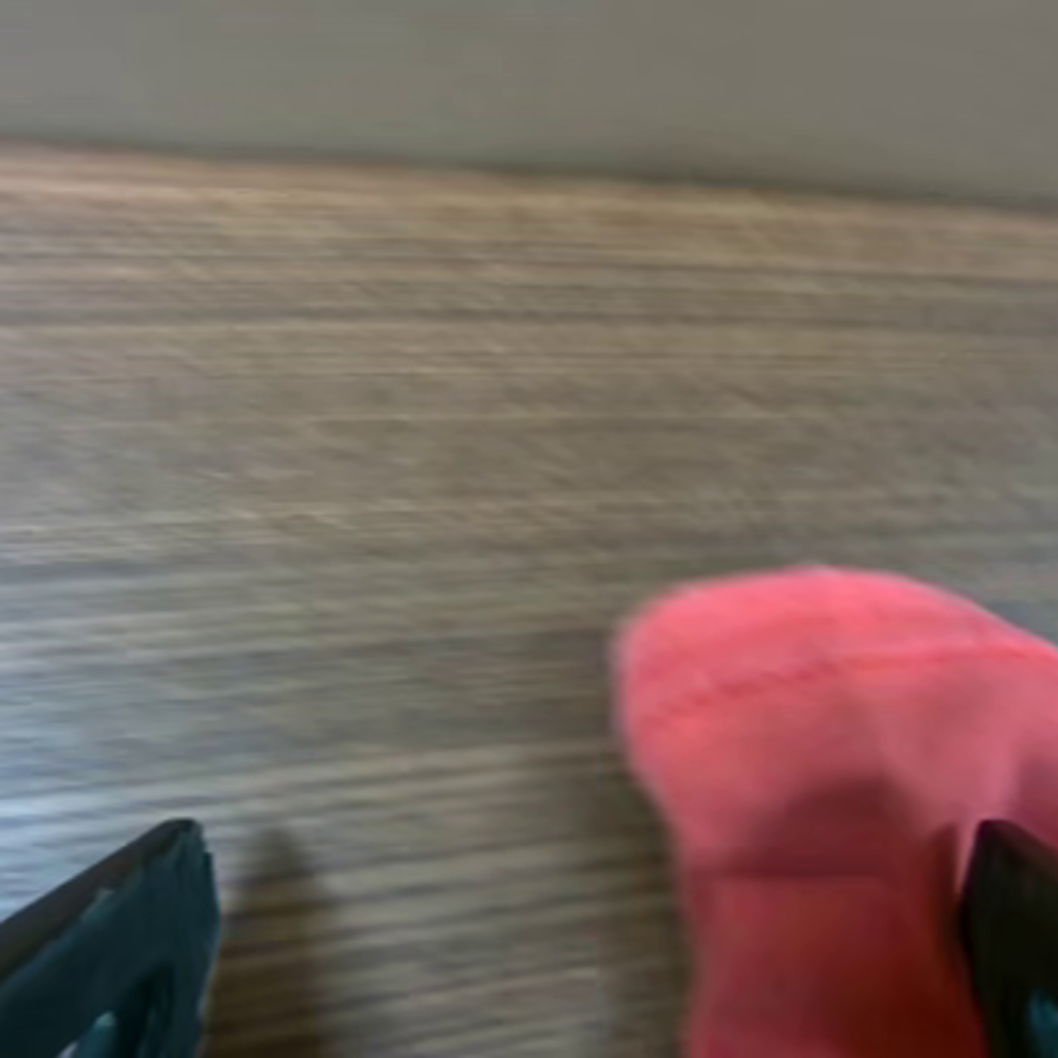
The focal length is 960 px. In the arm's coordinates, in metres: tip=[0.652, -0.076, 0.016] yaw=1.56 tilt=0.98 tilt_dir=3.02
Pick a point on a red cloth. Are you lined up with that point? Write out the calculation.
Red cloth: at (853, 718)
Going straight down, the gripper lands at: (558, 899)
Error right in the picture ≈ 0.031 m
Error up in the picture ≈ 0.018 m
Picture right, in the arm's axes = (cos(yaw), sin(yaw)) = (cos(1.56), sin(1.56)) = (0.011, 1.000)
Picture up, in the arm's axes = (-sin(yaw), cos(yaw)) = (-1.000, 0.011)
Move = error right × picture right + error up × picture up = 0.031 × (0.011, 1.000) + 0.018 × (-1.000, 0.011) = (-0.018, 0.031) m
Goal = tip + move = (0.652, -0.076) + (-0.018, 0.031) = (0.634, -0.045) m
Length of the move = √((-0.018)² + 0.031²) = 0.036 m
Lined up (within 0.02 m)? 0.036 ≥ 0.02, so no
